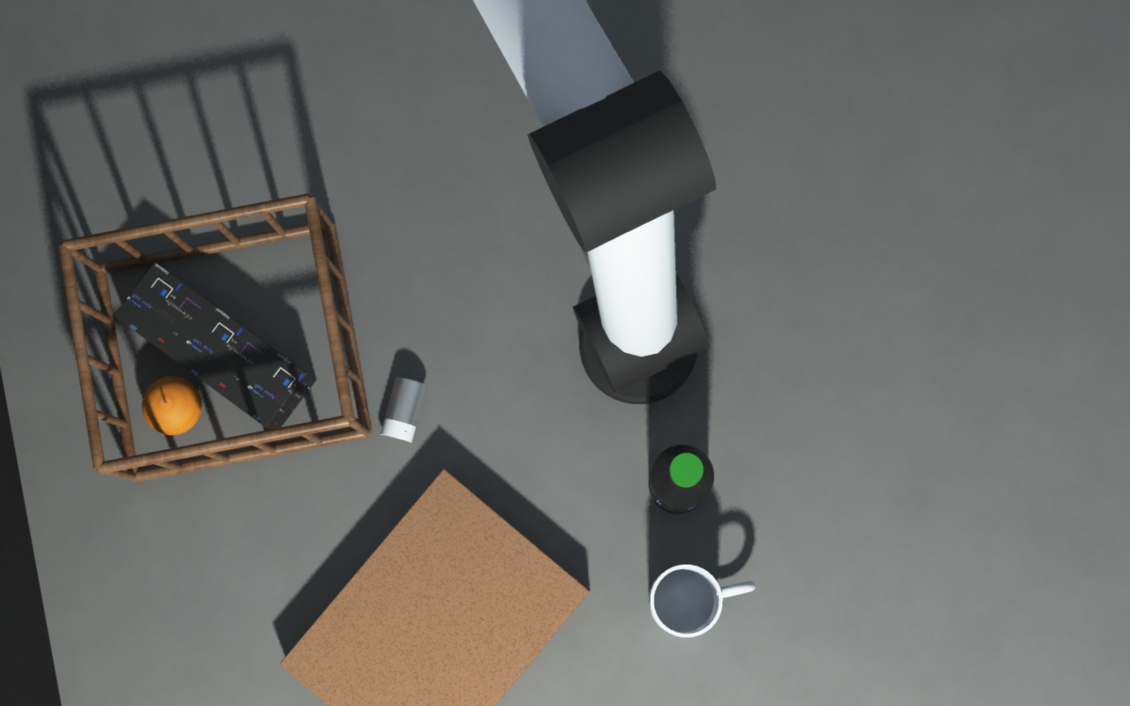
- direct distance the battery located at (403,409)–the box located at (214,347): 0.20 metres.
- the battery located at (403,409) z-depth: 1.94 metres.
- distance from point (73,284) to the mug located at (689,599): 0.68 metres.
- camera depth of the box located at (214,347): 1.92 metres.
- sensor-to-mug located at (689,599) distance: 1.94 metres.
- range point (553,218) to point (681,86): 0.19 metres.
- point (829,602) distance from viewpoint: 1.94 metres.
